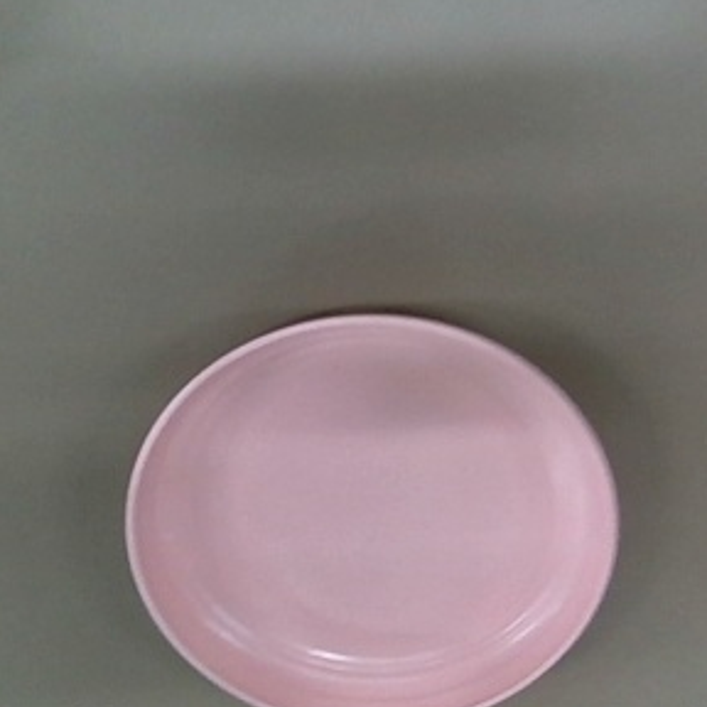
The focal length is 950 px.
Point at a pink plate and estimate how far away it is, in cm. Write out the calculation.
Position in the image: (374, 502)
Opposite edges: (128, 503), (615, 541)
Span in pixels = √((615 − 128)² + (541 − 503)²) = 488 px
Actual span ≈ 19.6 cm
Depth = focal length × actual span / span in pixels = 950 × 19.6 / 488 = 38.2 cm
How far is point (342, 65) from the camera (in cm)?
33.6
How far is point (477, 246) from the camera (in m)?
0.36
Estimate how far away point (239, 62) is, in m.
0.33
